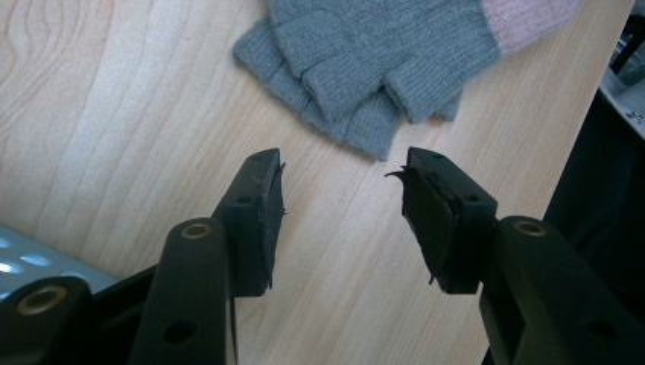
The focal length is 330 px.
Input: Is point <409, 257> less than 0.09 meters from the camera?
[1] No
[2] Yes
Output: [1] No
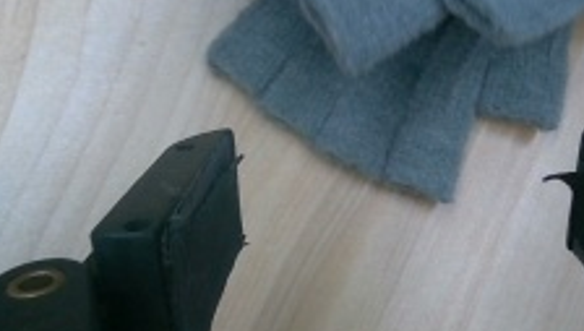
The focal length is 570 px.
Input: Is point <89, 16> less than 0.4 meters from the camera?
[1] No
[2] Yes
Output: [2] Yes
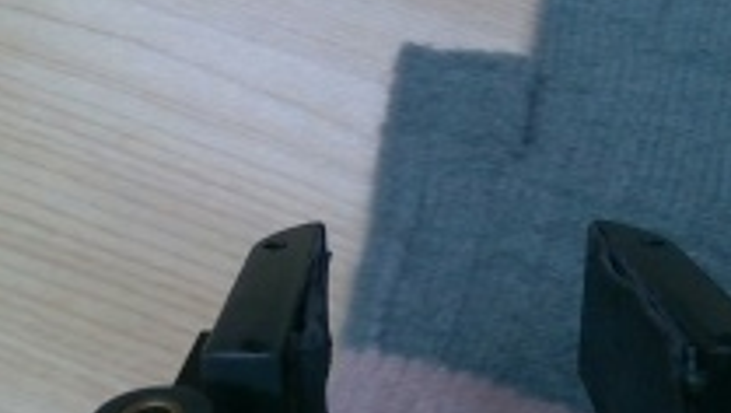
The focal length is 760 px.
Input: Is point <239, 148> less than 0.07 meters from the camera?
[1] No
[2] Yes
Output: [1] No
